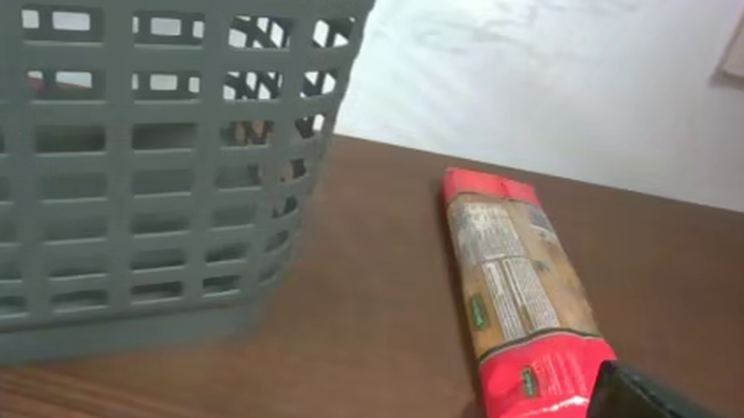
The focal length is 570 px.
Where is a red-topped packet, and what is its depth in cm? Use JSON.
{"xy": [540, 348], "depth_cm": 31.8}
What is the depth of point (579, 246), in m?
0.49
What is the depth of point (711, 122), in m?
0.57
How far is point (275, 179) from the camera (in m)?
0.27
